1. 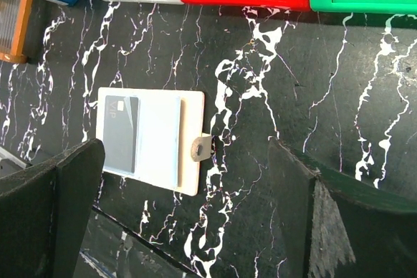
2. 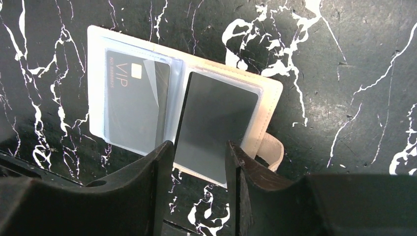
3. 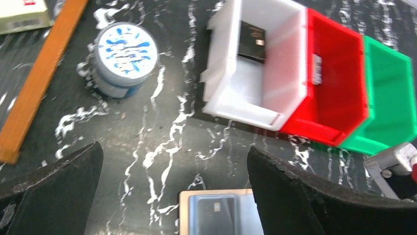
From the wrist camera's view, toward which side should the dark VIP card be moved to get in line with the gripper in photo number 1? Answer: right
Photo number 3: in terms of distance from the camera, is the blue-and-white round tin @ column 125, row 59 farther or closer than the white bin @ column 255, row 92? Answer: closer
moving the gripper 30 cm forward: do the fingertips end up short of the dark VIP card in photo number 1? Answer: nope
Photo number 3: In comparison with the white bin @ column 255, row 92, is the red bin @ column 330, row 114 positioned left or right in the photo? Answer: right
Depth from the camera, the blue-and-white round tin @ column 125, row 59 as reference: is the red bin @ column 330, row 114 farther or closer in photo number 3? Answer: farther
